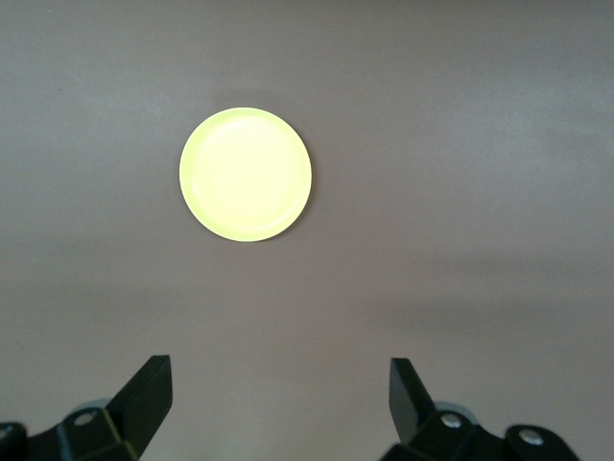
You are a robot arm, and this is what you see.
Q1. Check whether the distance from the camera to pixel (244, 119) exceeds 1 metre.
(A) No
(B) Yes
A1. (A) No

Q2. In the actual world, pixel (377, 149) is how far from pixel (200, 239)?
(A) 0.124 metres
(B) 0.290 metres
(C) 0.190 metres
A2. (B) 0.290 metres

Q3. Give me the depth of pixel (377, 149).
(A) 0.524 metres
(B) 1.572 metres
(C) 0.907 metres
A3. (A) 0.524 metres

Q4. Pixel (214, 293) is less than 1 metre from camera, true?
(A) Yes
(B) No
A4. (A) Yes

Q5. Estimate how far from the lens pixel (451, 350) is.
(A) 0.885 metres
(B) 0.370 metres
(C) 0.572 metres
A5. (C) 0.572 metres

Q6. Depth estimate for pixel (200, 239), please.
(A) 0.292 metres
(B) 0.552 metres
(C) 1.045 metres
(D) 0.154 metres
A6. (B) 0.552 metres

